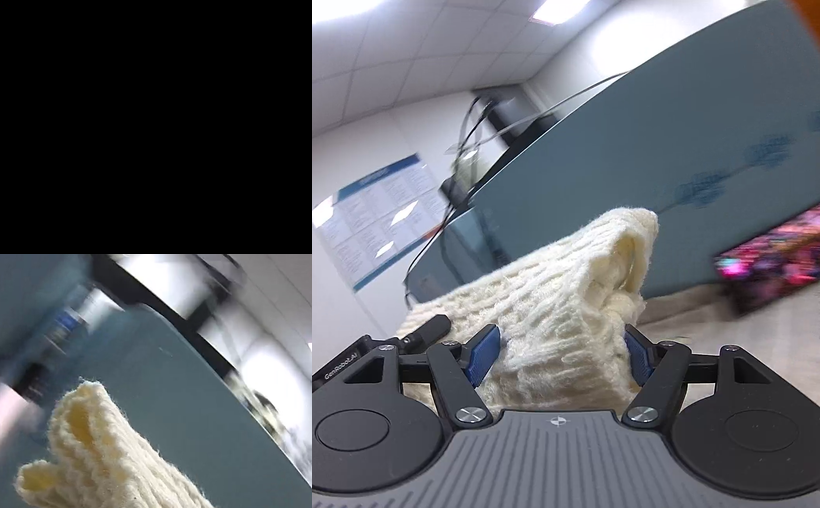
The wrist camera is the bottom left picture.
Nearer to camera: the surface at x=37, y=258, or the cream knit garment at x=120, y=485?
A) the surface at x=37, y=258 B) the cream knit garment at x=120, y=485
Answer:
B
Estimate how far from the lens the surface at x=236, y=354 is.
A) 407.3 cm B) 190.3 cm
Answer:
A
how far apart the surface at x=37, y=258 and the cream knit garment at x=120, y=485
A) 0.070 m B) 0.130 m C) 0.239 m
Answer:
C
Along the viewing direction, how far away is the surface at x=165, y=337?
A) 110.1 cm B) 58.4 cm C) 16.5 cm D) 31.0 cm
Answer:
D
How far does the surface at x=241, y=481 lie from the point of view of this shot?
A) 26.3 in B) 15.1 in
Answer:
B
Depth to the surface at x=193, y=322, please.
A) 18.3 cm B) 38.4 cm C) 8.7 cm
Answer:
B
